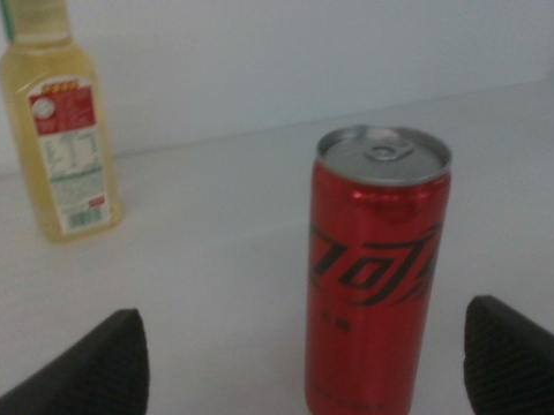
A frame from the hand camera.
The z-distance from the camera to point column 275, row 128 is 64.5 centimetres.
The distance from the camera to point column 525, row 248 comes out to 41.2 centimetres.
The estimated distance from point column 431, row 127 to point column 525, row 248 is 27.6 centimetres.
Checking point column 431, row 127 against point column 120, row 212, the one with less depth is point column 120, row 212.
Looking at point column 455, row 59 and point column 2, row 108, the camera sits closer to point column 2, row 108.
The distance from the camera to point column 248, row 190 comes out to 51.1 centimetres.
